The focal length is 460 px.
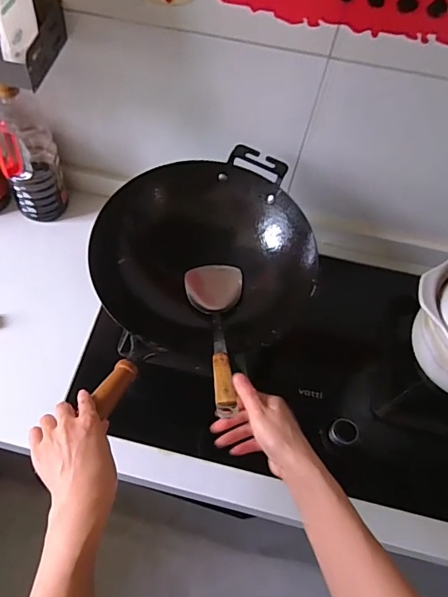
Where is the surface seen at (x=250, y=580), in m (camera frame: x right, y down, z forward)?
(0.072, 0.796, 1.176)

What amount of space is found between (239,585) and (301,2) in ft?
4.24

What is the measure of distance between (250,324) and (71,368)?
307 millimetres

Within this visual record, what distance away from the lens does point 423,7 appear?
637 mm

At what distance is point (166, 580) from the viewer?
127.1 centimetres

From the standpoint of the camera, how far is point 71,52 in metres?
0.78

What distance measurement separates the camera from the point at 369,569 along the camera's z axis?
1.344ft

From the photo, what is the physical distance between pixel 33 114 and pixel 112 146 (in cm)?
14.0

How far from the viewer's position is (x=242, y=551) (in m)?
1.22

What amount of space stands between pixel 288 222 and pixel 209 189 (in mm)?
142

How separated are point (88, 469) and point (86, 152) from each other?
25.28 inches

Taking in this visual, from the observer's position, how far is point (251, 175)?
0.78 metres

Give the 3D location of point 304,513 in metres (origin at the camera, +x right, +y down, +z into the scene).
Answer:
(0.084, 0.229, 0.460)

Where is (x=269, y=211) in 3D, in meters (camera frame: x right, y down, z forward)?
(0.067, -0.129, 0.772)

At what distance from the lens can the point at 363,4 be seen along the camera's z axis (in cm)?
64.5

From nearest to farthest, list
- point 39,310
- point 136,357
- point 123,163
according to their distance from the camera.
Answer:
point 136,357
point 39,310
point 123,163

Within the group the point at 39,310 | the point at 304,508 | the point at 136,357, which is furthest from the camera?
the point at 39,310

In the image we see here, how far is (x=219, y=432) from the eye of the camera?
1.829ft

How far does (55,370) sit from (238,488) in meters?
0.36

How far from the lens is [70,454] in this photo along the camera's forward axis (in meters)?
0.42

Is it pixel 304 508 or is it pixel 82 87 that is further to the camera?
pixel 82 87

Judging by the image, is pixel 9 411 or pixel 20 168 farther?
pixel 20 168

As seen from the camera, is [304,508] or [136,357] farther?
[136,357]
